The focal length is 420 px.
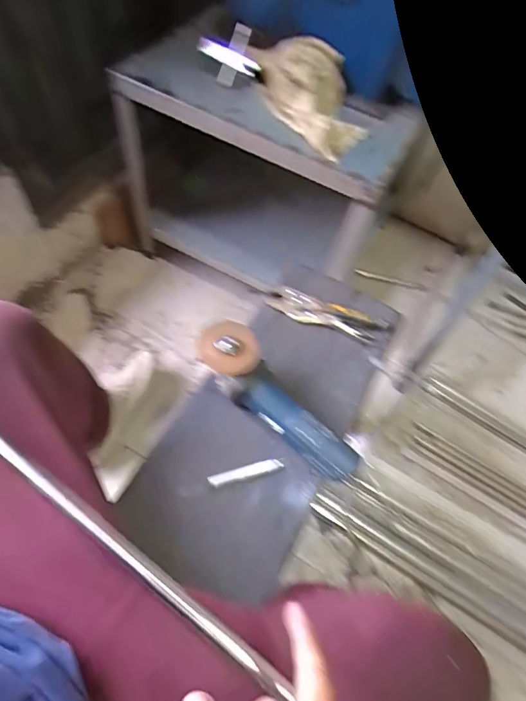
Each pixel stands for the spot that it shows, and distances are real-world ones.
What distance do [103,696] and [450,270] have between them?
1340 mm

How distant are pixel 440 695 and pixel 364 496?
63.2cm

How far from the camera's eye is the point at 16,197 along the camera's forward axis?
963mm

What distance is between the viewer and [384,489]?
101.9 centimetres

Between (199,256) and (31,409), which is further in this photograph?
(199,256)

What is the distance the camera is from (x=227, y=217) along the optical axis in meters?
1.154

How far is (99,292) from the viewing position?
1209 millimetres

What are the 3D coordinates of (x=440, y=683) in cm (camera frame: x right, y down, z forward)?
(16.5, 30.9, 38.7)

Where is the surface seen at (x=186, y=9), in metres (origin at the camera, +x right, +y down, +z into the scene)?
(-0.170, -0.760, 0.929)

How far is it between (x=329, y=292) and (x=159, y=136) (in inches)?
20.97

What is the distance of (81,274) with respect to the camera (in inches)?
47.77

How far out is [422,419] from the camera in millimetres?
1181

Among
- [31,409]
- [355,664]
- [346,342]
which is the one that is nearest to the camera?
[355,664]

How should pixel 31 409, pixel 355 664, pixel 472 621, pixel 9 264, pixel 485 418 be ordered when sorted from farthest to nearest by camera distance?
pixel 485 418
pixel 9 264
pixel 472 621
pixel 31 409
pixel 355 664

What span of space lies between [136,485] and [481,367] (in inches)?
40.08

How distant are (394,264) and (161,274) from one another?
726 millimetres

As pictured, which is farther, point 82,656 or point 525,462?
point 525,462

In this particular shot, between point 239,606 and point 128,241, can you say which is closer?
point 239,606

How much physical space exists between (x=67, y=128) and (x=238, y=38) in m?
0.417

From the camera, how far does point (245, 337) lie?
1.988 ft

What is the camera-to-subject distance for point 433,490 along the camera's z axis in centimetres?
99.9

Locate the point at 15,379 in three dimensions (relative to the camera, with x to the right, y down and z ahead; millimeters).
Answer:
(-314, 37, 529)

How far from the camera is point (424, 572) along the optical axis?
95.1 centimetres
